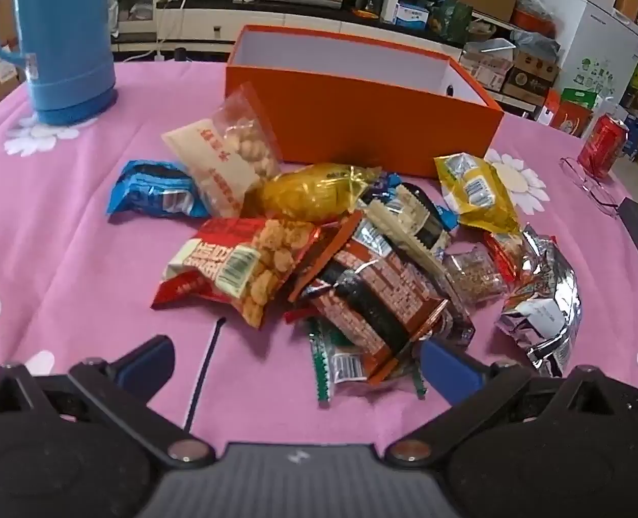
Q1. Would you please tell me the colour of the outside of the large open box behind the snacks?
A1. The outside of the box is orange.

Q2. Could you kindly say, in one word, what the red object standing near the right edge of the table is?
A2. Can

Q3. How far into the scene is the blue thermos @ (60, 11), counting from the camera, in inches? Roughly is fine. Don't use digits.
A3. eleven inches

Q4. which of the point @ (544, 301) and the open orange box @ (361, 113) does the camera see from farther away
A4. the open orange box

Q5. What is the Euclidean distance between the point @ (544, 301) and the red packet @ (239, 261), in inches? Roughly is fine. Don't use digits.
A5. eight inches

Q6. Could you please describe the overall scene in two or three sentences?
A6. A pile of assorted packaged snacks sits on a table covered with a flowered cloth, with an open box behind it. The dark jaws of a gripper reach in from the bottom edge, and a cluttered room with shelves and boxes is visible in the background.

